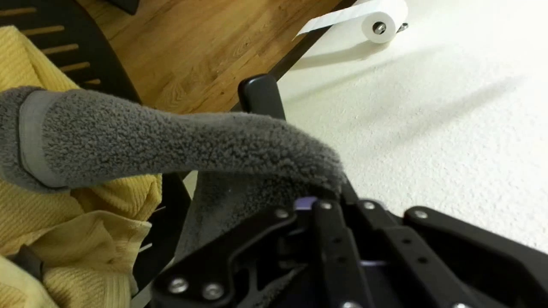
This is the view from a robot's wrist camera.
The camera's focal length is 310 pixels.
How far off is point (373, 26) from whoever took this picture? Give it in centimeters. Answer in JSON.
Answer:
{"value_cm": 104}
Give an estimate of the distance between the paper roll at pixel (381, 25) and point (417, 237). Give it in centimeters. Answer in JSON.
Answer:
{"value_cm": 108}
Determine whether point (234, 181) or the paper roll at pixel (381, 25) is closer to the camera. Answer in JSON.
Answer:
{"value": "point (234, 181)"}
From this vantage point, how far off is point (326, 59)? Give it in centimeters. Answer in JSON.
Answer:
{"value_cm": 120}
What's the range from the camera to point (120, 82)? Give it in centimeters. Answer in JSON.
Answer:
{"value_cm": 48}
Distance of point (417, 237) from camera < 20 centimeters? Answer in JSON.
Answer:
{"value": true}
